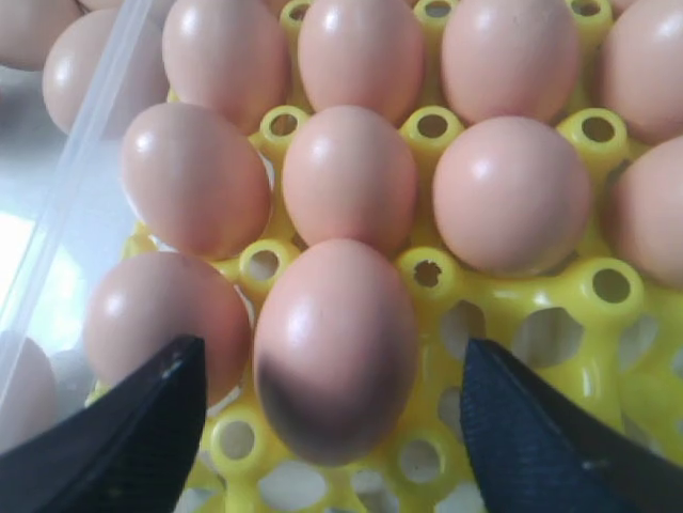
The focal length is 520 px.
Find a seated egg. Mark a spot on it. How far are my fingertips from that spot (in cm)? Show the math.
Where the fingertips would meet: pixel (337, 374), depth ≈ 12.0 cm
Seated egg: pixel (336, 347), depth ≈ 11.3 cm
Forward = object depth - fingertip depth = 11.3 - 12.0 = -0.7 cm
Right of the fingertips ≈ 0.0 cm
Down from the fingertips ≈ -0.8 cm
Distance = √(forward² + right² + down²) = √((-0.7)² + 0.0² + (-0.8)²) = 1.1 cm
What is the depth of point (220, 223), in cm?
15.3
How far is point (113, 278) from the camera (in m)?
0.138
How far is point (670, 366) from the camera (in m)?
0.140
